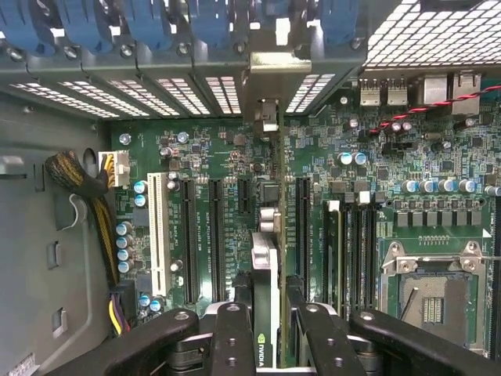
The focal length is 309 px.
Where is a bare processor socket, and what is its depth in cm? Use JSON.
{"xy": [434, 298], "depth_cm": 22.3}
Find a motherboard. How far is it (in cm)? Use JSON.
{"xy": [211, 157], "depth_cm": 22.0}
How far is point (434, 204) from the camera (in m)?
0.22
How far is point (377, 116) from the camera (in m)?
0.21
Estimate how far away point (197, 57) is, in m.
0.11
